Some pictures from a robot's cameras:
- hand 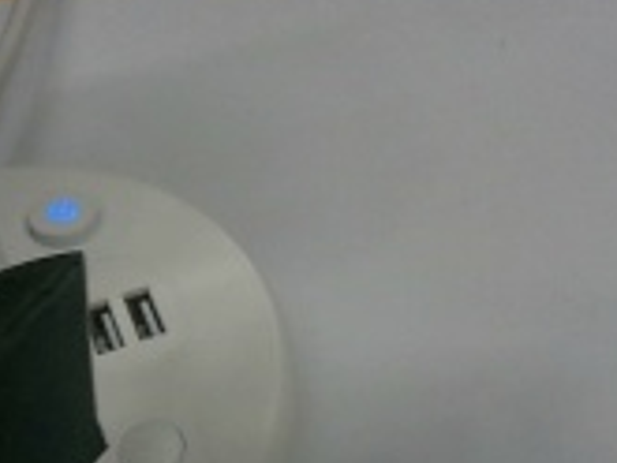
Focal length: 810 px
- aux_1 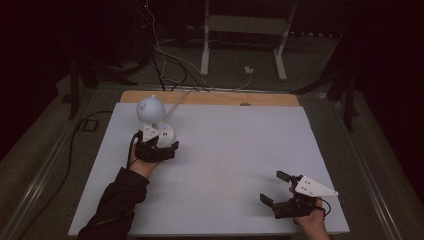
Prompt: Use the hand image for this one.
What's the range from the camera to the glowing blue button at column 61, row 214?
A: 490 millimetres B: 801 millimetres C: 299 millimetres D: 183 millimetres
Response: D

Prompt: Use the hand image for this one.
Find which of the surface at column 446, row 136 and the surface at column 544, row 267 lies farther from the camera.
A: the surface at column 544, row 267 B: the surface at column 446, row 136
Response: B

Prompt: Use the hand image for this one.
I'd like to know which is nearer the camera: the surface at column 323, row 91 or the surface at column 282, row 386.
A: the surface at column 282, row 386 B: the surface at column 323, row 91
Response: A

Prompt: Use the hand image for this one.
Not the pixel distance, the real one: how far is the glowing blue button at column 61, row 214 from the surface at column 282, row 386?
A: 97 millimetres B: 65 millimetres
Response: B

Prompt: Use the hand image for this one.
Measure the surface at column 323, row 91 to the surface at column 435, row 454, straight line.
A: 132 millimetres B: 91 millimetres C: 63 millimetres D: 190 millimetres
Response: A

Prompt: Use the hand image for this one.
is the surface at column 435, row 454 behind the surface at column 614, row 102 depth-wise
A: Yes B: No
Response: B

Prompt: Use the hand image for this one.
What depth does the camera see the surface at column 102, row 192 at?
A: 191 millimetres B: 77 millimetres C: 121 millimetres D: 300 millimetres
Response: A

